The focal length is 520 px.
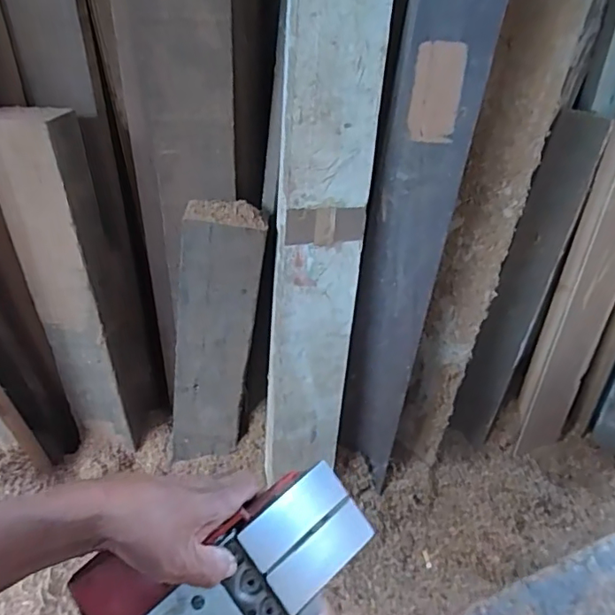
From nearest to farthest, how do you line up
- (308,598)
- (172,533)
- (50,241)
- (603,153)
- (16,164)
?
(172,533) < (308,598) < (16,164) < (50,241) < (603,153)

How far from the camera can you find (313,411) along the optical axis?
3.026 ft

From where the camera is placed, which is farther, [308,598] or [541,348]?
[541,348]

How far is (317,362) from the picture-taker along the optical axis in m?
0.872

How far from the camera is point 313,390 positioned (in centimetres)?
89.5

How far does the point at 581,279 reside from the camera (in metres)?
1.007

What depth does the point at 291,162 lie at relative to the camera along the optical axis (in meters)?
0.706

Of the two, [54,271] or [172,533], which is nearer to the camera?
[172,533]

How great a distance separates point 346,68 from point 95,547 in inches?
23.19

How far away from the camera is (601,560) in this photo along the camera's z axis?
635 millimetres

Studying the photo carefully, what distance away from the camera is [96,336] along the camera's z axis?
2.815 ft

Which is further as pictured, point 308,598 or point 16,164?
point 16,164

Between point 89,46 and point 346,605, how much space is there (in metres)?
1.013

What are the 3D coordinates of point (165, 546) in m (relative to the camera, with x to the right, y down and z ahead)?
(-0.099, 0.165, 0.366)

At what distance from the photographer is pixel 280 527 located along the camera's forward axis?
42.6 centimetres

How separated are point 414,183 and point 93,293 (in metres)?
0.522

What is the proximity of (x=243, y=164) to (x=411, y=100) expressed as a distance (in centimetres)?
26.2

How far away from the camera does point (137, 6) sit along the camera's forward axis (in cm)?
64.4

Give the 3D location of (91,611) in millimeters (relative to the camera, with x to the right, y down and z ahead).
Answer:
(-159, 221, 388)

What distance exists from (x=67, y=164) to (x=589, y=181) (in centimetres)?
84.8

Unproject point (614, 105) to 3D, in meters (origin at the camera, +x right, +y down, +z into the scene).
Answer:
(0.509, -0.337, 0.863)

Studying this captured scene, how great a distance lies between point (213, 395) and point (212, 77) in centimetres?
52.9

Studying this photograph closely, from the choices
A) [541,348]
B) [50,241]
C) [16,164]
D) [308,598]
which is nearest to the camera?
[308,598]
